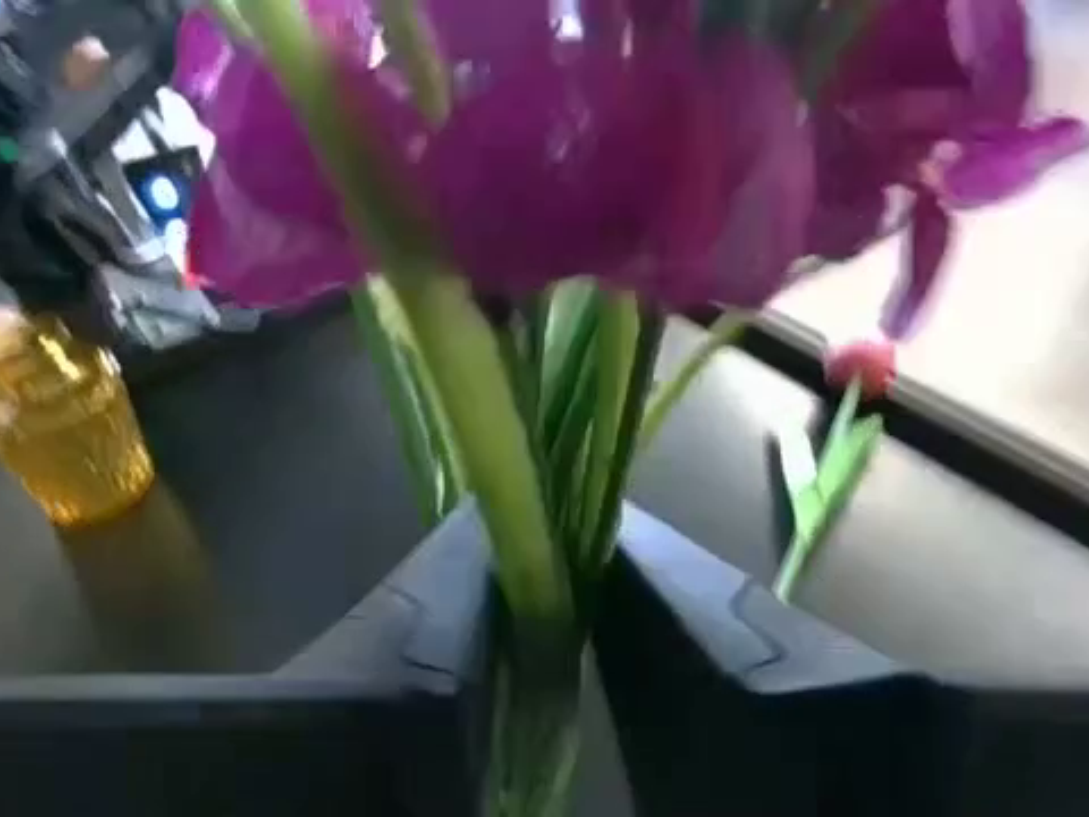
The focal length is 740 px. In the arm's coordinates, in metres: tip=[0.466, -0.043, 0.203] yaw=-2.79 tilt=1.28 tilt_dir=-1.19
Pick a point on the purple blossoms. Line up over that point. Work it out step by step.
Purple blossoms: at (604, 159)
Where the gripper would land: below the image
Offset right in the image: about 0.006 m
Offset up in the image: about -0.011 m (measured in the arm's xy plane; from this camera angle, the point appears above the landing spot)
Image right, in the arm's axes = (cos(yaw), sin(yaw)) = (cos(-2.79), sin(-2.79)) = (-0.939, -0.344)
Image up, in the arm's axes = (-sin(yaw), cos(yaw)) = (0.344, -0.939)
Move = offset right * image right + offset up * image up = 0.006 * (-0.939, -0.344) + (-0.011) * (0.344, -0.939) = (-0.009, 0.008) m
Goal = tip + move = (0.466, -0.043) + (-0.009, 0.008) = (0.457, -0.035) m
Distance to move = sqrt((-0.009)^2 + 0.008^2) = 0.012 m
Lined up to begin with (within 0.02 m)? 0.012 < 0.02, so yes
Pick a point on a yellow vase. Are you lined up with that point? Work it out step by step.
Yellow vase: at (62, 420)
Where the gripper would land: below the image
Offset right in the image: about -0.240 m
Offset up in the image: about 0.213 m
Image right, in the arm's axes = (cos(yaw), sin(yaw)) = (cos(-2.79), sin(-2.79)) = (-0.939, -0.344)
Image up, in the arm's axes = (-sin(yaw), cos(yaw)) = (0.344, -0.939)
Move = offset right * image right + offset up * image up = -0.240 * (-0.939, -0.344) + 0.213 * (0.344, -0.939) = (0.299, -0.117) m
Goal = tip + move = (0.466, -0.043) + (0.299, -0.117) = (0.765, -0.160) m
Distance to move = sqrt(0.299^2 + (-0.117)^2) = 0.321 m
Lined up (within 0.02 m)? 0.321 >= 0.02, so no
